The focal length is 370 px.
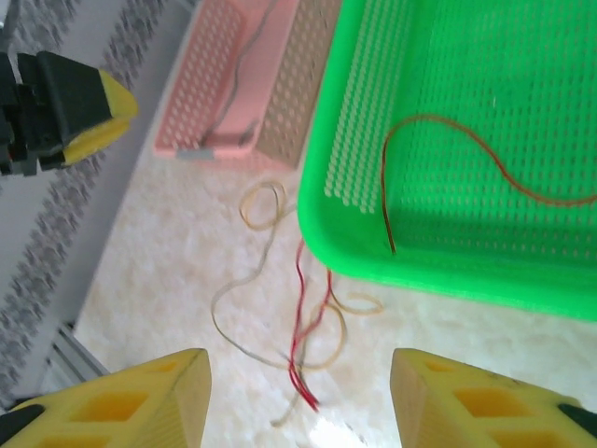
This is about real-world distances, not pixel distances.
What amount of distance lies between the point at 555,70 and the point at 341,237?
22.6cm

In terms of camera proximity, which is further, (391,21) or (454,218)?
(391,21)

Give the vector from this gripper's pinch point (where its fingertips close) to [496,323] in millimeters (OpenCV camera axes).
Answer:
(153, 39, 190)

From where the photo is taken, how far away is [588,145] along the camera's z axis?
10.80 inches

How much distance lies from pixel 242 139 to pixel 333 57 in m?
0.232

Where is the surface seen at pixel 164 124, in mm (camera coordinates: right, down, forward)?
(-190, -146, 517)

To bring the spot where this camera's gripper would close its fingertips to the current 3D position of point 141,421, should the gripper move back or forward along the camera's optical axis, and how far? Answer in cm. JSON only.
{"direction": "back", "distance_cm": 3.3}

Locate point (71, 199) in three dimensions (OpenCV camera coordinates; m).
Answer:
(-0.431, -0.054, 0.689)

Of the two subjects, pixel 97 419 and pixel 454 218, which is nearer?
pixel 97 419

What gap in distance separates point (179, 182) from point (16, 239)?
0.315 metres

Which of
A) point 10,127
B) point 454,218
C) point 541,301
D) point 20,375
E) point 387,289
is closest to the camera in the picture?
point 541,301

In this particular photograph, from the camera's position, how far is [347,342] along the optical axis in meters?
0.352

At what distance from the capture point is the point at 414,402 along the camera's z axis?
76mm

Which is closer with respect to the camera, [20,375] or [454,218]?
[454,218]

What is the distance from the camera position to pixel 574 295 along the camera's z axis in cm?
18.3

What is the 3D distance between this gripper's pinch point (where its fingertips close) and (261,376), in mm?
334

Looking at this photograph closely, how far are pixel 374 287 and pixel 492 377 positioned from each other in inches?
11.10

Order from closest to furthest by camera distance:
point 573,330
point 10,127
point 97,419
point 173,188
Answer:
point 97,419 → point 10,127 → point 573,330 → point 173,188

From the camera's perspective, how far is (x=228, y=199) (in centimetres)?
51.4

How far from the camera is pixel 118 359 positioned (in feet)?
1.858

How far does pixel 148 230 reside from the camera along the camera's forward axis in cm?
61.6

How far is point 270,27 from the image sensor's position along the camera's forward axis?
1.822 feet

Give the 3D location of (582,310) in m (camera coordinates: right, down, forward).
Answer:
(0.141, 0.041, 0.180)

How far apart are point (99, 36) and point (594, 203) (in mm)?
791

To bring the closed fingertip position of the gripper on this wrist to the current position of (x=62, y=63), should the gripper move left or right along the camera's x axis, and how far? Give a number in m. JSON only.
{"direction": "left", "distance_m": 0.159}

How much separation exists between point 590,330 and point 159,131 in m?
0.518

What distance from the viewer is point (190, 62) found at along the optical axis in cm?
53.6
